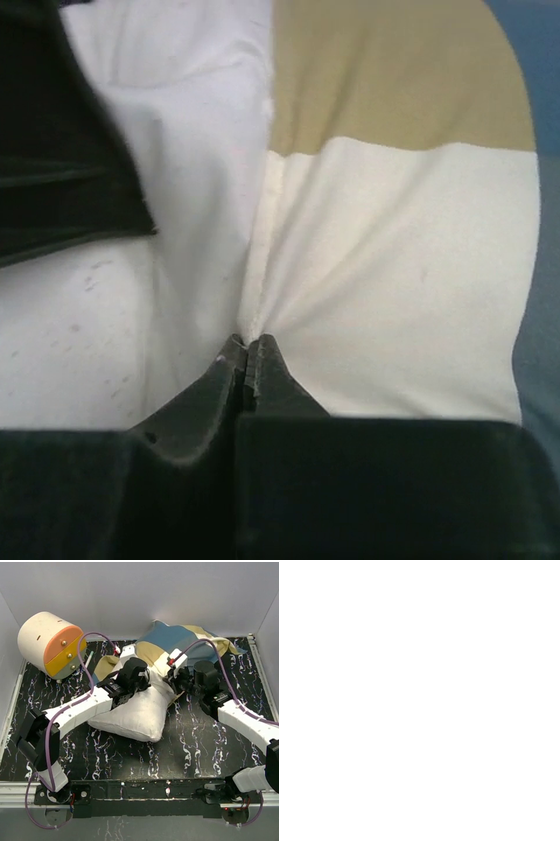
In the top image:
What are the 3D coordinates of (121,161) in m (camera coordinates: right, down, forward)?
(-0.047, -0.035, 0.151)

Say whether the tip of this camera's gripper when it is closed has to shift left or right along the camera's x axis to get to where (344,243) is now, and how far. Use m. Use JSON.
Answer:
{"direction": "right", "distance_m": 0.029}

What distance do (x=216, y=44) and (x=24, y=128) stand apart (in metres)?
0.085

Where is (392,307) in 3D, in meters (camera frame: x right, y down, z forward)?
(0.034, 0.008, 0.155)

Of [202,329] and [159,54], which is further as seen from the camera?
[159,54]

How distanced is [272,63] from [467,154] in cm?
7.7

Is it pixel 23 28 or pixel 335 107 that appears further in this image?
pixel 335 107

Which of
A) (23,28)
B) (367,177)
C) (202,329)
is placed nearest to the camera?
(23,28)

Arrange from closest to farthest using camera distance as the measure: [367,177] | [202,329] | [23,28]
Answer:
[23,28] → [202,329] → [367,177]

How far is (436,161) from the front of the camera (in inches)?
6.80

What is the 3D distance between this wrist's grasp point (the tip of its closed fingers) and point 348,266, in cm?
3.9

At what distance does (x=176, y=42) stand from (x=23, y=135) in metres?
0.083

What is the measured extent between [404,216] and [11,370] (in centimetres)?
12.9

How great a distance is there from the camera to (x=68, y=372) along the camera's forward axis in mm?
148

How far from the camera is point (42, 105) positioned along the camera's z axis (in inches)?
4.96

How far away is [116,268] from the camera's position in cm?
16.1

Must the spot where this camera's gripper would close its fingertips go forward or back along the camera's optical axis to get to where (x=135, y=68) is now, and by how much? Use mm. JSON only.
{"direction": "forward", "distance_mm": 36}

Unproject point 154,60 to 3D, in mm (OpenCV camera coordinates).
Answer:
(-46, -80, 184)

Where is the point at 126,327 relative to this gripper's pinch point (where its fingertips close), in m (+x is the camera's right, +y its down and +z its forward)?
(-0.038, -0.005, 0.006)

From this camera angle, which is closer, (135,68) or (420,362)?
(420,362)

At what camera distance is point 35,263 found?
0.156 meters

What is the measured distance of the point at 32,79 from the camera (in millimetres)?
120

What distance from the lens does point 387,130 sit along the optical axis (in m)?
0.176

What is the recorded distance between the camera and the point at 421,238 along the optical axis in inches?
6.35

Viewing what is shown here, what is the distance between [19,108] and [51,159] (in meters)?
0.017

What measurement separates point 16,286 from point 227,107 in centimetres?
8.5

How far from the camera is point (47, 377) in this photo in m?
0.147
